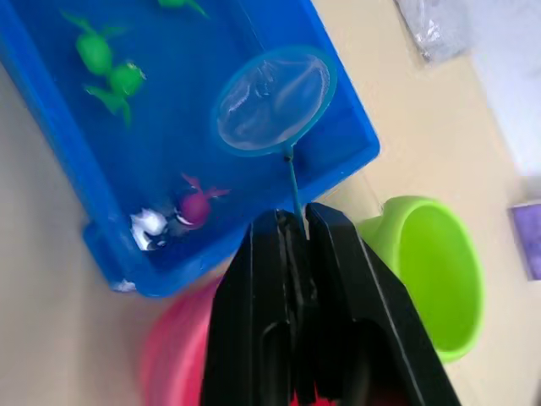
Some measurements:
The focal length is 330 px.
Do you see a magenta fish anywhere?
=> yep
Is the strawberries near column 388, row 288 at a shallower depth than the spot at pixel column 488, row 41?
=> No strawberries in view, so I can't say.
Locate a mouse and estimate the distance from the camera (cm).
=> There isn't a mouse in this view.
